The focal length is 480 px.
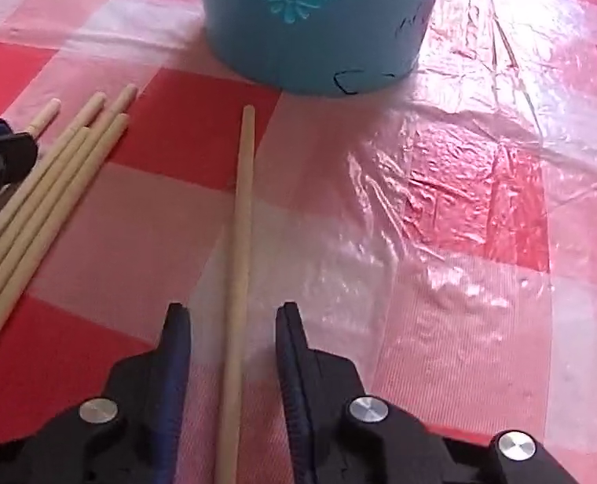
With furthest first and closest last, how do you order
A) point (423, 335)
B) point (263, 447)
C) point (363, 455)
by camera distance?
1. point (423, 335)
2. point (263, 447)
3. point (363, 455)

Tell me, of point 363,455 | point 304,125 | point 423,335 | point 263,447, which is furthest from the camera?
point 304,125

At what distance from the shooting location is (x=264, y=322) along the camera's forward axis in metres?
0.136

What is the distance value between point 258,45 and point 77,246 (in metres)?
0.102

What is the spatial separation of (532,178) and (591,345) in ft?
0.229

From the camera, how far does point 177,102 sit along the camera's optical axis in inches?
7.20

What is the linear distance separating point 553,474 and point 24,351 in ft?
0.442

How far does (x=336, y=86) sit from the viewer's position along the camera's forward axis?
0.186 m

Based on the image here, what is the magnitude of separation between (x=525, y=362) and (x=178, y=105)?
156 mm

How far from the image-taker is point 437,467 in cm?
6.9

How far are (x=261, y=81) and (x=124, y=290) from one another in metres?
0.104

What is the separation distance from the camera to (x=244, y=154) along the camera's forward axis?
0.552ft

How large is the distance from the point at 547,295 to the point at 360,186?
7.5cm

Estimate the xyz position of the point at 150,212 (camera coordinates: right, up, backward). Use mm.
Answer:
(-48, 9, -153)

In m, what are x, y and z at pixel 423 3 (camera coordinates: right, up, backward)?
(0.050, 0.090, -0.165)

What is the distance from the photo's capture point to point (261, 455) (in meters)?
0.116

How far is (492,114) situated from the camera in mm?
192

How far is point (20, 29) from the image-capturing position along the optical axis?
0.207 meters

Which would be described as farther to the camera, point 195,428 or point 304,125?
point 304,125

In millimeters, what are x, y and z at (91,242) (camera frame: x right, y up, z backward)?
(-66, -1, -145)

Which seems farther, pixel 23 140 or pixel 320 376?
pixel 23 140

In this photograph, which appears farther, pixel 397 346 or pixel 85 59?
pixel 85 59

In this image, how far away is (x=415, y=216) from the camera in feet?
0.526
